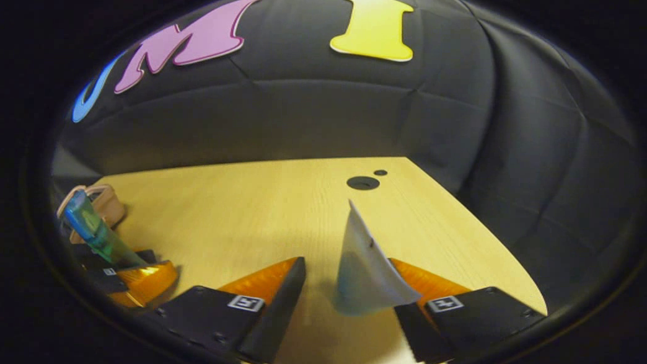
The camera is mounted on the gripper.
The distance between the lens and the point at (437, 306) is 52 mm.
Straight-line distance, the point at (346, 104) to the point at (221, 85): 282 mm.
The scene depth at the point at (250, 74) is 289 mm.
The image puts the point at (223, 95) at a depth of 313 mm.
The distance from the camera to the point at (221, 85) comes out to 294 mm.
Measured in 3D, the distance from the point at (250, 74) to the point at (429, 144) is 469 mm.
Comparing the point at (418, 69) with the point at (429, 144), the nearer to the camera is the point at (418, 69).
